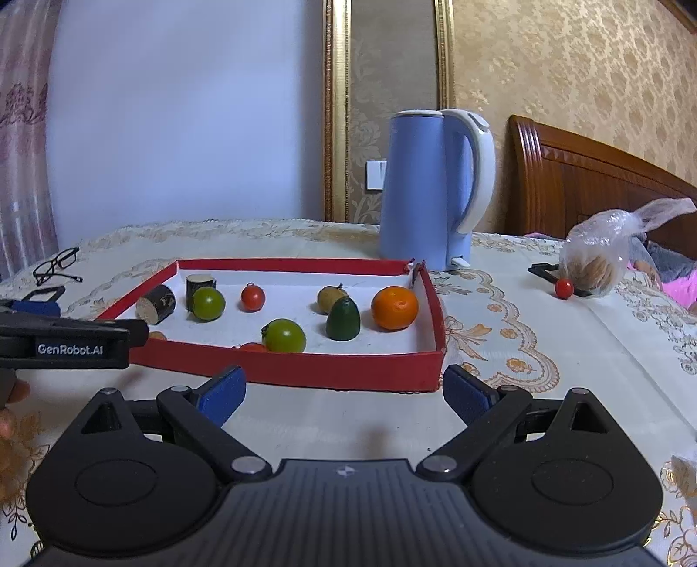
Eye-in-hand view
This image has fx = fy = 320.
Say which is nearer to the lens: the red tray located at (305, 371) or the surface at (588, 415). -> the surface at (588, 415)
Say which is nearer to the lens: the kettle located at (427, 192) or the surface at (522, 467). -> the surface at (522, 467)
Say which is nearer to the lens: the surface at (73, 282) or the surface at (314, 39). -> the surface at (73, 282)
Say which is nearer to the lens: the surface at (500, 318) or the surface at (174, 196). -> the surface at (500, 318)
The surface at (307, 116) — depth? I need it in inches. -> 38.0 inches
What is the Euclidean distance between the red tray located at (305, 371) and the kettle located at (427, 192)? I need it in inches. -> 12.4 inches
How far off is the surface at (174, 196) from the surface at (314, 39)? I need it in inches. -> 29.3 inches
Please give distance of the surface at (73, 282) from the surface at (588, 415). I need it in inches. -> 25.9 inches
